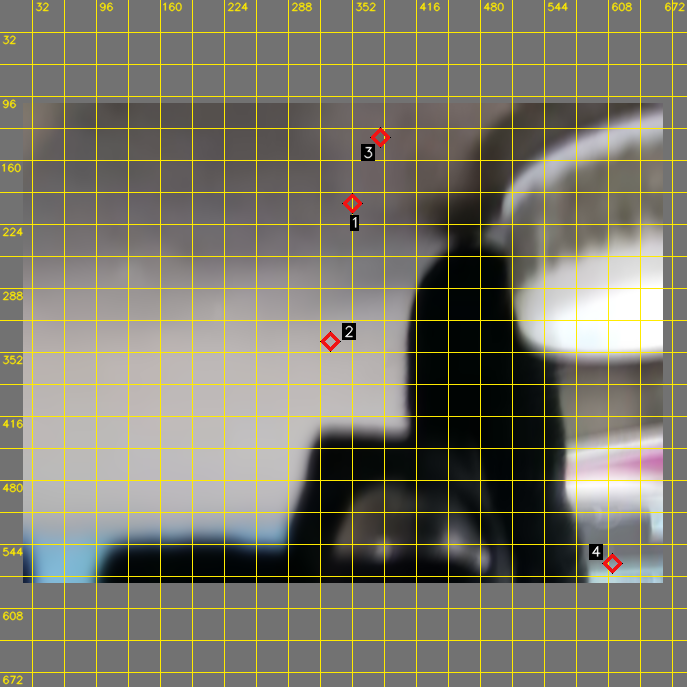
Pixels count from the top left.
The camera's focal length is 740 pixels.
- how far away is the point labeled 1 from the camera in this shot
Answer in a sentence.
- I'd say 8.3 cm.
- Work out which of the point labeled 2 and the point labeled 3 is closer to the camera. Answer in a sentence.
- Pretty sure it's the point labeled 3.
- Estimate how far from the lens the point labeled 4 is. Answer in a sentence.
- It's about 98.5 cm away.
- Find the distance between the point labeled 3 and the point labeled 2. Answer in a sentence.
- They're about 6.1 cm apart.
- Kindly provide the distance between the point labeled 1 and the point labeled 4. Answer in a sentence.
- That's roughly 101.8 cm.
